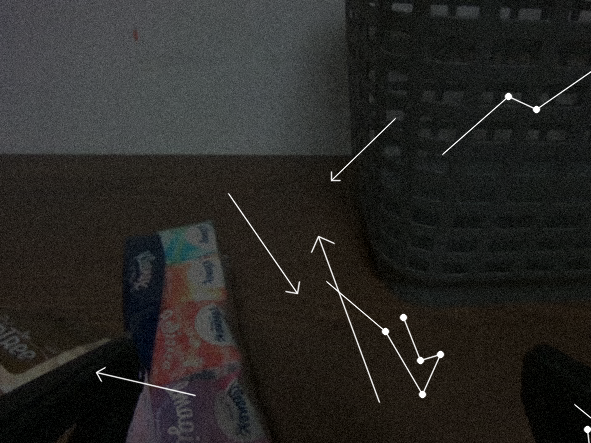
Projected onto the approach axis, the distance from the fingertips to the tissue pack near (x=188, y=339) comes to 106 mm.
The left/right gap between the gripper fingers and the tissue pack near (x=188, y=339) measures 83 mm to the left.
